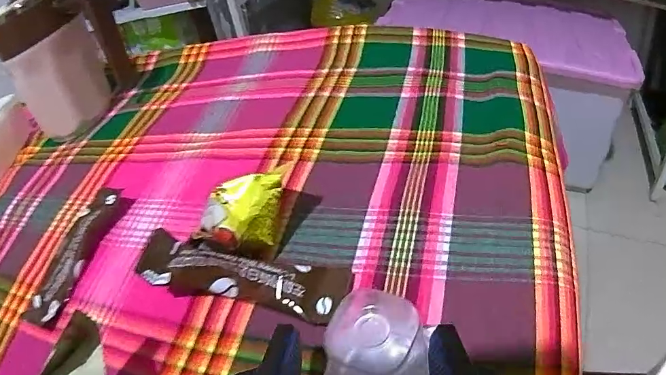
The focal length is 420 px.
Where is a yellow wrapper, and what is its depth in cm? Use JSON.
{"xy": [249, 212], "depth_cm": 16.3}
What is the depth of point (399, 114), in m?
0.24
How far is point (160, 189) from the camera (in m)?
0.23
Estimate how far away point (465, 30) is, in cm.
73.1
